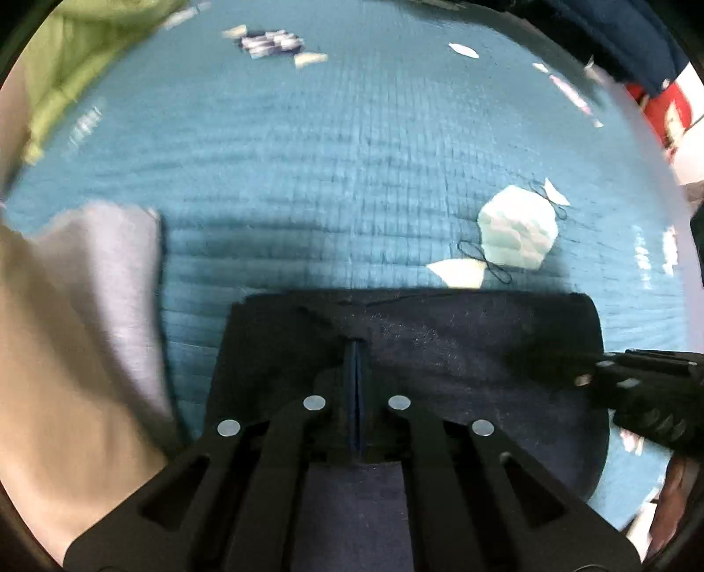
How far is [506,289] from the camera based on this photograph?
0.17m

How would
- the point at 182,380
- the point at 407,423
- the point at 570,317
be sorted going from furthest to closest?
the point at 570,317 > the point at 182,380 > the point at 407,423

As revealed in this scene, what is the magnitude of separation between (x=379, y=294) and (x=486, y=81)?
0.31 meters

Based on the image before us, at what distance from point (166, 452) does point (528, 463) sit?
0.18 metres

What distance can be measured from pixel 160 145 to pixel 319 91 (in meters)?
0.14

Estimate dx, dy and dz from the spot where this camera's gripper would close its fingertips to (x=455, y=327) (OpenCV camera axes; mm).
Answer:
(57, -11, 9)

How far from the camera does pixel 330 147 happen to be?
171 millimetres

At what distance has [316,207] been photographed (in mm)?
159

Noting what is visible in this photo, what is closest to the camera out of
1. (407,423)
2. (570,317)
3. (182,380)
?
(407,423)

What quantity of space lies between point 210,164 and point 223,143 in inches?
0.81

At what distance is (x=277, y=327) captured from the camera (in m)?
0.13

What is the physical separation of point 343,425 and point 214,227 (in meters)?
0.14

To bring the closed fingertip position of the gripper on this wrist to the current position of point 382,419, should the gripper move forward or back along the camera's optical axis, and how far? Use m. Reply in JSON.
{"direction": "back", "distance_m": 0.058}

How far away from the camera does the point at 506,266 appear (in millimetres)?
169

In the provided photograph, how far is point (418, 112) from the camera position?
193 mm

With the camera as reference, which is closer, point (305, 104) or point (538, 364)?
point (538, 364)

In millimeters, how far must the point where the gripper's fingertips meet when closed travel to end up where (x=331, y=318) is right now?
20

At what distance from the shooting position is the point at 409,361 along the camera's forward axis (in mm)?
131

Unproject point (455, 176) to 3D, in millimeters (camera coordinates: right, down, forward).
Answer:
(77, -81, 181)

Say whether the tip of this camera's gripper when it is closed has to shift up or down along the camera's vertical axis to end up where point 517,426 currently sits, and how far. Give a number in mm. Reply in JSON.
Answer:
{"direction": "down", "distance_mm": 55}

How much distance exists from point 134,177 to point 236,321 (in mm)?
151

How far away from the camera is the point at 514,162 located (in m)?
0.20

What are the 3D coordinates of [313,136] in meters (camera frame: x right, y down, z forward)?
(-0.028, -0.106, 0.172)

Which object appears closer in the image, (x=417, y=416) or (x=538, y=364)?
(x=417, y=416)

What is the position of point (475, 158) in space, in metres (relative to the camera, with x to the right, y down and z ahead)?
(0.102, -0.104, 0.189)

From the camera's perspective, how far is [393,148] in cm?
17.8

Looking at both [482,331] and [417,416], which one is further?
[482,331]
